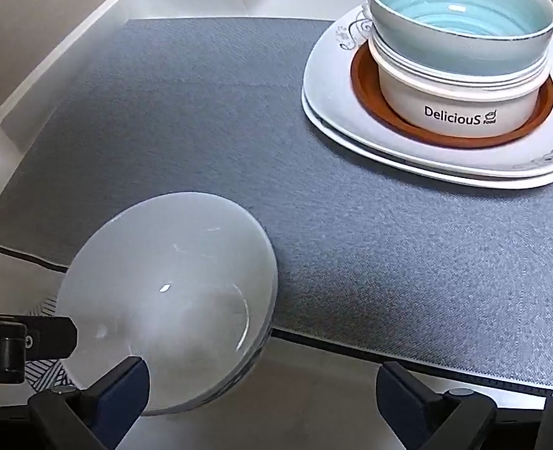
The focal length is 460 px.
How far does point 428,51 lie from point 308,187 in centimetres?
11.5

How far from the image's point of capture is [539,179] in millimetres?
238

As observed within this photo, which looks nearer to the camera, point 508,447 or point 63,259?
point 508,447

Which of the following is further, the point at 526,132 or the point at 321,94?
the point at 321,94

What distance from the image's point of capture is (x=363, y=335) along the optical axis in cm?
23.5

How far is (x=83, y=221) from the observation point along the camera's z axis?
1.070ft

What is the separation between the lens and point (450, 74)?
23.9 cm

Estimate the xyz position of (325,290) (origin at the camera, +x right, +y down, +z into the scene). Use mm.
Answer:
(27, 36, 255)

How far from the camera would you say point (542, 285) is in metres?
0.228

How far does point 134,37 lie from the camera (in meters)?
0.450

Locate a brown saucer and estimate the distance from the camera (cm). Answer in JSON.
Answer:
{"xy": [477, 142], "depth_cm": 26.2}

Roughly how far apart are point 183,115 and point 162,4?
195mm

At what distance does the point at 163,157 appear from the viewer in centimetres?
34.5

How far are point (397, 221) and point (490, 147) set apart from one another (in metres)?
0.076

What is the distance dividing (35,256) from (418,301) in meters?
0.268

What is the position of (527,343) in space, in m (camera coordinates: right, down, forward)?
(0.131, 0.059, 0.212)

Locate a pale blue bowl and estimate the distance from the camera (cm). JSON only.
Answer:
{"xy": [461, 15], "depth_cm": 28.5}

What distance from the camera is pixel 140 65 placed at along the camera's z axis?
16.55 inches
